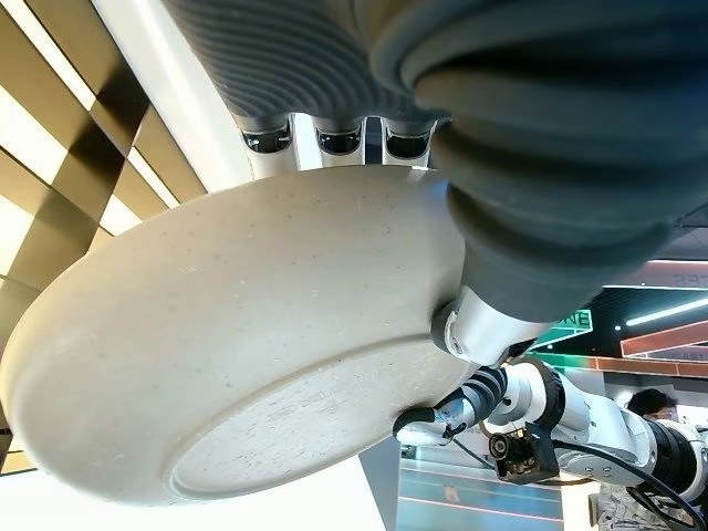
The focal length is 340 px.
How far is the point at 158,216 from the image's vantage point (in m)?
0.087

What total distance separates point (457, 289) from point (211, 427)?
88 millimetres

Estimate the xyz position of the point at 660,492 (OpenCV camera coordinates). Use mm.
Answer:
(263, 183, 306)

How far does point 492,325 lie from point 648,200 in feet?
0.149

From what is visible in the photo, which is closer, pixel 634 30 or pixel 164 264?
pixel 634 30

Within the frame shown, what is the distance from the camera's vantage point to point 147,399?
3.88 inches

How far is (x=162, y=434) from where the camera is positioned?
4.28 inches

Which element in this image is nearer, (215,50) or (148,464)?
(215,50)

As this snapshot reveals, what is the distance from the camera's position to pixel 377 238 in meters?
0.091

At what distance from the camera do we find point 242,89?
81 mm

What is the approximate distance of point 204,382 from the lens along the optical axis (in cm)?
9.9

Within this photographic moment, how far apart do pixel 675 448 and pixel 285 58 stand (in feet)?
1.394

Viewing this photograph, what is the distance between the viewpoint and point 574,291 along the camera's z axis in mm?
71

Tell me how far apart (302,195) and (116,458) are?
0.341 ft

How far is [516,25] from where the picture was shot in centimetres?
4.3

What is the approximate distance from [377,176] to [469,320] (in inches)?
1.80

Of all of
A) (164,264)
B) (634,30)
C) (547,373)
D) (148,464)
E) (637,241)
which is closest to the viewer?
(634,30)

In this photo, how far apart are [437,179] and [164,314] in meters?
0.078

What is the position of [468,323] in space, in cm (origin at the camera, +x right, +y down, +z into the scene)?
(2.9, 1.1, 9.6)

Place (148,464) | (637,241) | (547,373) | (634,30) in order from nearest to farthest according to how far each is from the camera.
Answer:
(634,30) → (637,241) → (148,464) → (547,373)

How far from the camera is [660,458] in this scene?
1.001 feet

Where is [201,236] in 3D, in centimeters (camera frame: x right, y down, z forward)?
(-3.9, -1.2, 8.5)
